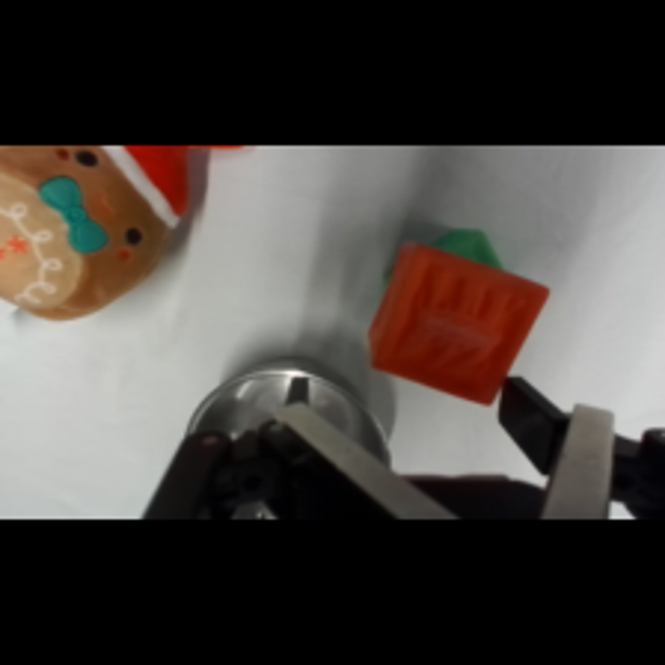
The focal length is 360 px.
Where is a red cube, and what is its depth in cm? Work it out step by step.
Pixel: (458, 325)
Edge pixels: (388, 300), (518, 350)
Span in pixels = √((518 − 388)² + (350 − 300)²) = 139 px
Actual span ≈ 5.8 cm
Depth = focal length × actual span ÷ span in pixels = 360 × 5.8 ÷ 139 = 15.0 cm
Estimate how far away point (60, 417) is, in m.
0.285
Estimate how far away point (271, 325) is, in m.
0.255
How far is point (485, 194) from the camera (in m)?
0.226
